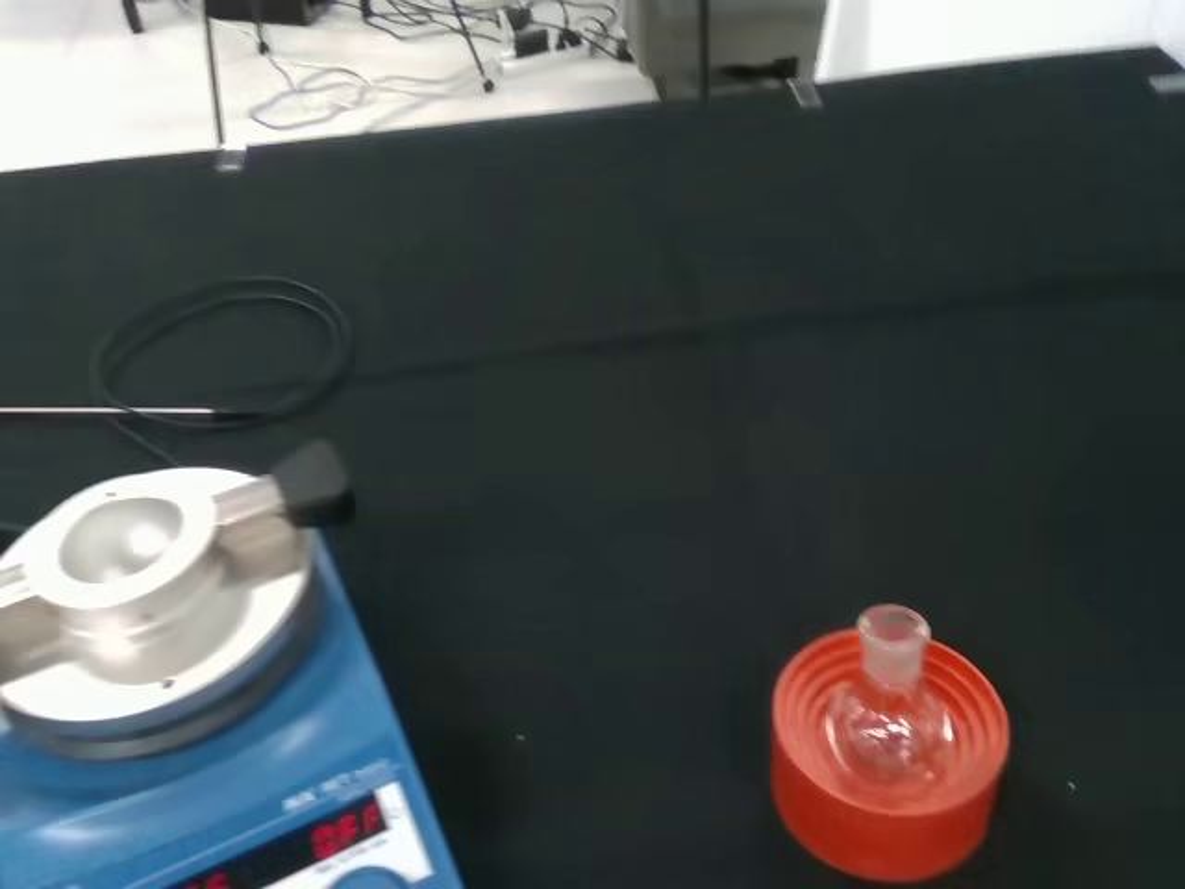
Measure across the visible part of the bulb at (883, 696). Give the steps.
Real size ≈ 4.3 cm
Edges: (845, 684), (948, 718)
Apparent size = sqrt((948 - 845)^2 + (718 - 684)^2) = 108 px
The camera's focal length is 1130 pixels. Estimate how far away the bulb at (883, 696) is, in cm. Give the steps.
Depth = focal length * real size / apparent size = 1130 * 4.3 / 108 = 45.0 cm
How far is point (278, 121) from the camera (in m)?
2.676
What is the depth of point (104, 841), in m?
0.442
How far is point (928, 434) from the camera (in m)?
0.671
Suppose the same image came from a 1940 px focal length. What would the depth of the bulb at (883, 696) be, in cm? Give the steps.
Depth = focal length * real size / apparent size = 1940 * 4.3 / 108 = 77.2 cm
